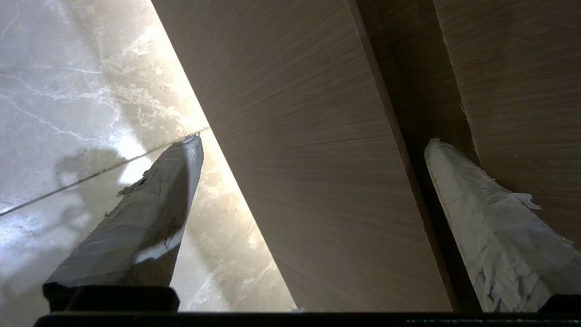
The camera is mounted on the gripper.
How much farther the point at 261,150 is than the point at 388,143 from the camera: 10.8 centimetres.
Given the point at 460,136 and the point at 34,74, the farther one from the lens is the point at 34,74.
The z-distance from the camera to the point at 121,93 is 47.5 centimetres.
The point at 328,43 is at a depth of 11.6 centimetres.
The estimated depth of the point at 46,199 from the camera is 42.7 centimetres.
The straight-line distance between the point at 121,93 and the point at 328,43 is 46.5 centimetres.
